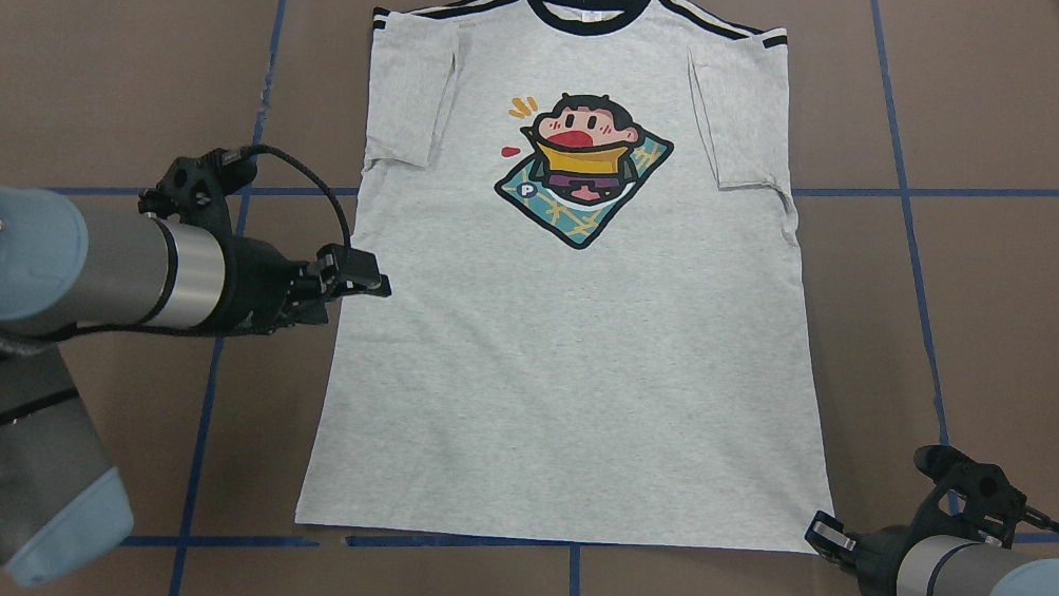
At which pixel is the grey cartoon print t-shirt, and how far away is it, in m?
(576, 205), 0.885 m
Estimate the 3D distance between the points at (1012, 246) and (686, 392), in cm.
43.8
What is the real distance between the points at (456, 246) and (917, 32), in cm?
67.2
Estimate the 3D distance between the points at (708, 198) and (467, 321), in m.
0.32
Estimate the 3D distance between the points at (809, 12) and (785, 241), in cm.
34.6
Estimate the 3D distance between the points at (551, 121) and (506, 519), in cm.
47.9
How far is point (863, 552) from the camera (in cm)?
57.3
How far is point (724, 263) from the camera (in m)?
0.86
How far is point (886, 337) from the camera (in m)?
0.84
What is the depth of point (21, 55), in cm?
96.0
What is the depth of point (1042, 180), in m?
0.91
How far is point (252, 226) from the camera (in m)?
0.88
